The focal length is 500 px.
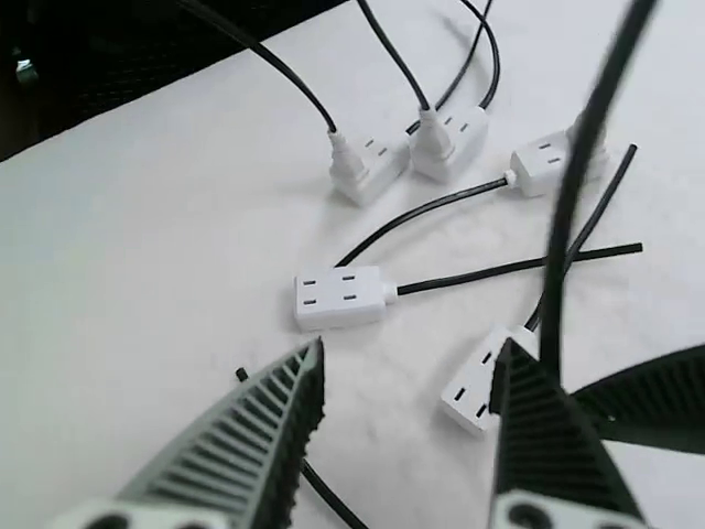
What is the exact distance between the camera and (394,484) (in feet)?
0.729

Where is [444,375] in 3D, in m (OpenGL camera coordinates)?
(0.049, -0.055, -0.237)

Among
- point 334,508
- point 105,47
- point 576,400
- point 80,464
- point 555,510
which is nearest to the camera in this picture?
point 555,510

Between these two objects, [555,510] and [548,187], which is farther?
[548,187]

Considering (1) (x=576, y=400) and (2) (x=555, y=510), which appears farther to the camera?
(1) (x=576, y=400)

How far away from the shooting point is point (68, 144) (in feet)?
1.163

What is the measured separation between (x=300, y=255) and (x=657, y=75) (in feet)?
0.728

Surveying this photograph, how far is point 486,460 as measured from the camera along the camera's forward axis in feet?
0.722

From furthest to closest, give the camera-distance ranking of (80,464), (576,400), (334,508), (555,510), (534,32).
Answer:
1. (534,32)
2. (80,464)
3. (334,508)
4. (576,400)
5. (555,510)

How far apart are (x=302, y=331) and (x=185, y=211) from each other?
0.110 m

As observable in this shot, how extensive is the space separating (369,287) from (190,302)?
10.4 cm

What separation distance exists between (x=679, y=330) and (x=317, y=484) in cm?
17.7

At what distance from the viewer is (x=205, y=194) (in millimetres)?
307

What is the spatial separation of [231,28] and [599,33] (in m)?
0.221

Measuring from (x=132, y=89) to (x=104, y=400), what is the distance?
17.74 inches

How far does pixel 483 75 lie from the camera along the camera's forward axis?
0.985ft

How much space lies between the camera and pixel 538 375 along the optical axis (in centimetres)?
11.5

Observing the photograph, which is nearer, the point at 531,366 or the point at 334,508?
the point at 531,366

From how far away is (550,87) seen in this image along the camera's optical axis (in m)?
0.287

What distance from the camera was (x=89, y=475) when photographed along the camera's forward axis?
0.251 m

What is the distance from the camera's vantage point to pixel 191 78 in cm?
35.2

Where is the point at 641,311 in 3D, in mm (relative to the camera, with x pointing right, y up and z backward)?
(139, -24, -233)

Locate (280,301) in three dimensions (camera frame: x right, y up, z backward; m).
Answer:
(-0.033, -0.023, -0.269)
